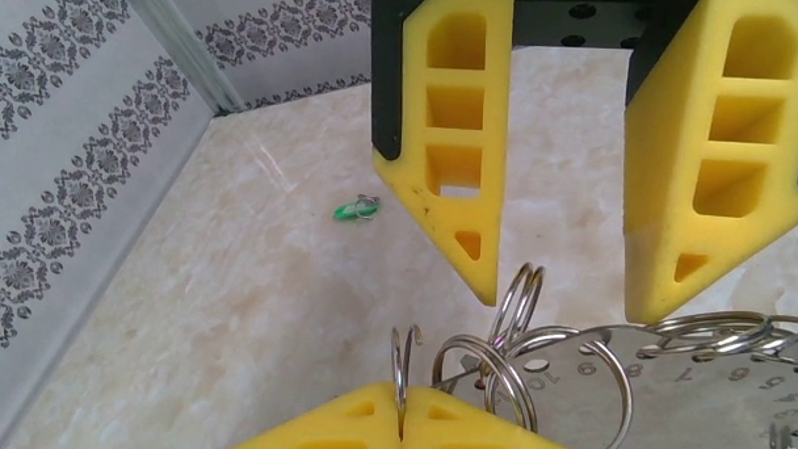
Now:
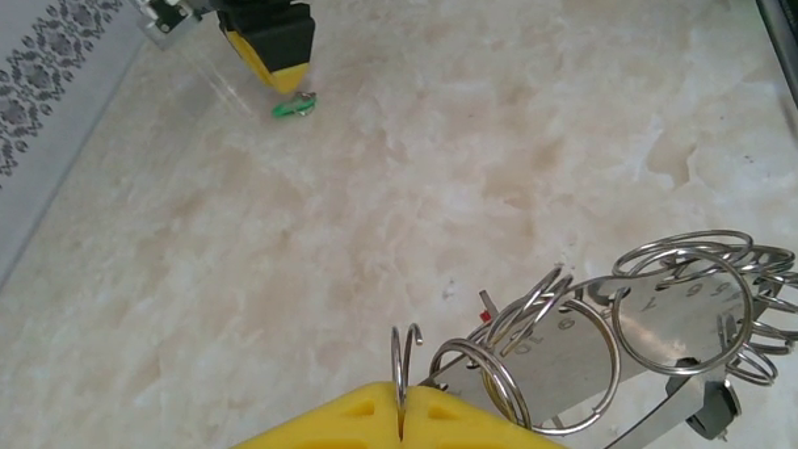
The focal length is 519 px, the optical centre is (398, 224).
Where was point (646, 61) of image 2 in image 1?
hidden
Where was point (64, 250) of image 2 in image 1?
[119, 337]
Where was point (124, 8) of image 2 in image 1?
[191, 97]
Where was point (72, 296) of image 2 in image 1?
[124, 388]
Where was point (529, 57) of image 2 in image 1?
[597, 179]
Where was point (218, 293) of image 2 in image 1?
[276, 402]
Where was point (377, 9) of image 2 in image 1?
hidden
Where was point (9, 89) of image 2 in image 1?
[81, 174]
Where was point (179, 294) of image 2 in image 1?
[235, 399]
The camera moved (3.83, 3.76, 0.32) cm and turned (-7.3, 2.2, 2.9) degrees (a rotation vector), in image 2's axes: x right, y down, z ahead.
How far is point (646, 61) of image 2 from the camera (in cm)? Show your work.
Match in image 1: hidden, so can't triangulate
Estimated depth ≈ 37.7 cm
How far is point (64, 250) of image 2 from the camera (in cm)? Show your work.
Match in image 1: (119, 337)
Lens distortion: small
Corrected for the turn = (119, 337) rotated by (7.3, -2.2, -2.9) degrees = (104, 285)
Disparity in x = 104 - 64 = 40 px
Pixels from centre = 104 - 398 = -294 px
Depth = (focal length · move right - pixels from centre · move ahead) / disparity = (519 · 3.83 - (-294) · 0.32) / 40 = (1987.77 - (-94.08)) / 40 = 2081.85 / 40 = 52.0 cm
